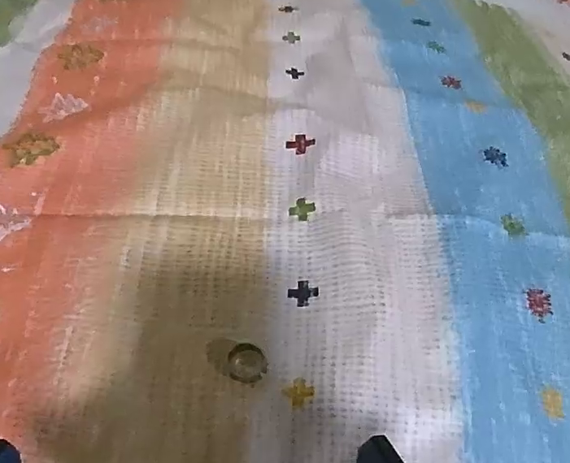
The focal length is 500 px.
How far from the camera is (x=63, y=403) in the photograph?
21.5 centimetres

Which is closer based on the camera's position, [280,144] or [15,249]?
[15,249]

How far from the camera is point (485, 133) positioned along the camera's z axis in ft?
1.178

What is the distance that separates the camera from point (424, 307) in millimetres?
260

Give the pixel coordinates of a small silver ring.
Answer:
[245, 362]

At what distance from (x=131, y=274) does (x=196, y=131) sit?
126 mm

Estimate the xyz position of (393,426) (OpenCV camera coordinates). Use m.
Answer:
(0.053, 0.089, 0.218)

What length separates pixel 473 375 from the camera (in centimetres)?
23.7

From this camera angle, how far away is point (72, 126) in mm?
348

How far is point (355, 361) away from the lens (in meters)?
0.239

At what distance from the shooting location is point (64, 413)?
8.33 inches

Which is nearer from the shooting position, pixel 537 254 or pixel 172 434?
pixel 172 434

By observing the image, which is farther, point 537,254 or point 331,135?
point 331,135

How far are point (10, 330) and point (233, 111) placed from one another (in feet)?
0.721

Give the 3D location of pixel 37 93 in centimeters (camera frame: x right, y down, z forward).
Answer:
(-20.7, -12.9, 38.7)

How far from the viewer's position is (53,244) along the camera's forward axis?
0.280m

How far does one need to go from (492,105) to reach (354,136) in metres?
0.145

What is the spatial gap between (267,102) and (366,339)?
209 mm
